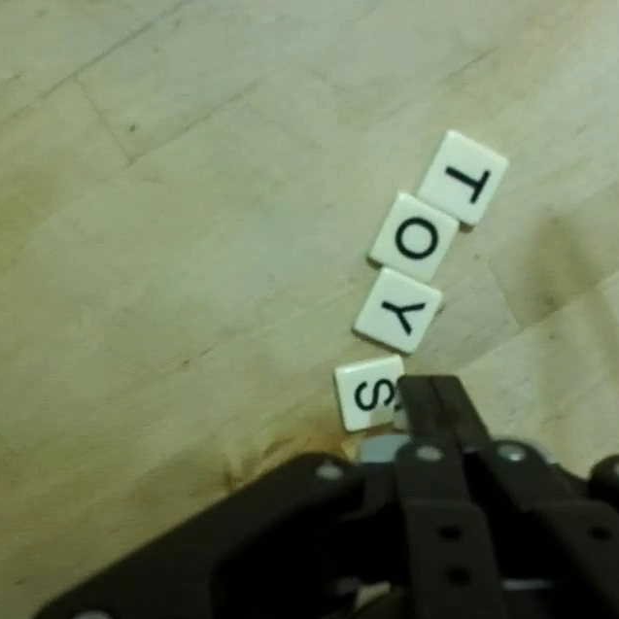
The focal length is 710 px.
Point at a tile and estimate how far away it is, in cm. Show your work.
Position in the image: (465, 173)
Opposite edges: (446, 211), (480, 144)
Size in the image = sqrt((480 - 446)^2 + (211 - 144)^2) = 75 px
True size: about 1.8 cm
Depth = focal length * true size / size in the image = 710 * 1.8 / 75 = 17.0 cm
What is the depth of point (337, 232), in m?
0.18
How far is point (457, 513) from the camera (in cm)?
10.1
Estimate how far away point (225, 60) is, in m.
0.17
